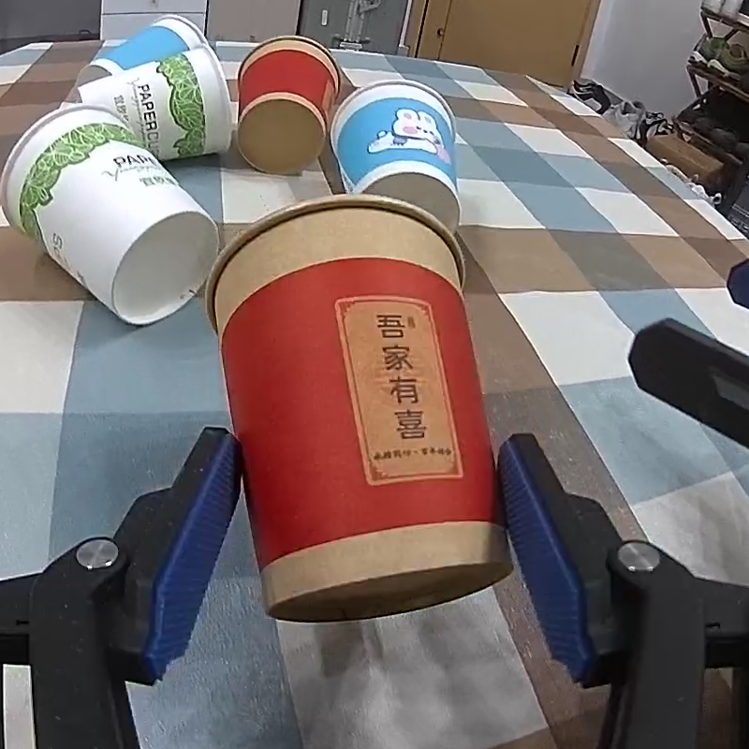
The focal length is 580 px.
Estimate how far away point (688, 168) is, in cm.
199.3
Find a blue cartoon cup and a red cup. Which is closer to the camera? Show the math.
Blue cartoon cup: at (395, 129), depth: about 32.9 cm
Red cup: at (286, 79), depth: about 39.6 cm
Comparison: 32.9 < 39.6
Closer: blue cartoon cup
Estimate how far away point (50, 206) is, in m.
0.234
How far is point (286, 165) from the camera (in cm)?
40.4
